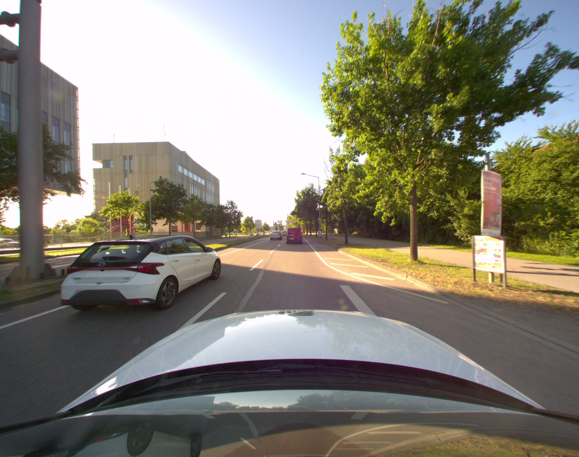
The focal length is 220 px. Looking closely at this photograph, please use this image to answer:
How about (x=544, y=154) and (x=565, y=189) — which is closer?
(x=565, y=189)

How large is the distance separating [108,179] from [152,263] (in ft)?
207

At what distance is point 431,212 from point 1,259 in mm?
34600

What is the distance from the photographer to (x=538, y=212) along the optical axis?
34.9 feet

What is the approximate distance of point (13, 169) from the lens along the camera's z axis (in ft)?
55.2

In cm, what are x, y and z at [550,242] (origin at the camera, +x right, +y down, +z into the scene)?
(1181, 67, 994)

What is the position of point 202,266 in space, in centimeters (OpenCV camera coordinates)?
(-245, 103, 580)

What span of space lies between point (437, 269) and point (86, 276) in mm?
9079

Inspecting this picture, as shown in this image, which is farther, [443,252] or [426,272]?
[443,252]

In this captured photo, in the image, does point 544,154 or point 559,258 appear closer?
point 559,258

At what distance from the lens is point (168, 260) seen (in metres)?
4.37

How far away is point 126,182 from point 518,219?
65.6 meters

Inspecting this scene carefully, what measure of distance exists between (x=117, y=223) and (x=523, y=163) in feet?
227

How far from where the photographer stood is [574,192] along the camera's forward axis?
11277 millimetres

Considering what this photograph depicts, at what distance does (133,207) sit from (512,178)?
39.6 metres

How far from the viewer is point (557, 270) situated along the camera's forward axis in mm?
6796

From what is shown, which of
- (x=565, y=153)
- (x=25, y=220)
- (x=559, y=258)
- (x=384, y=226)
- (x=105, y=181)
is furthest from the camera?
(x=105, y=181)

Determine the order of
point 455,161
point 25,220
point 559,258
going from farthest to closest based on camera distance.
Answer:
point 559,258, point 455,161, point 25,220

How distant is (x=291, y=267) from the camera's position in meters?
9.03

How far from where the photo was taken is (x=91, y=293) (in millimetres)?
3048

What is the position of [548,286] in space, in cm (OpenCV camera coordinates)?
(627, 145, 533)

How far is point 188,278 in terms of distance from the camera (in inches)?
202

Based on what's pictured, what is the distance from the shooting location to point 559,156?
11.6 m
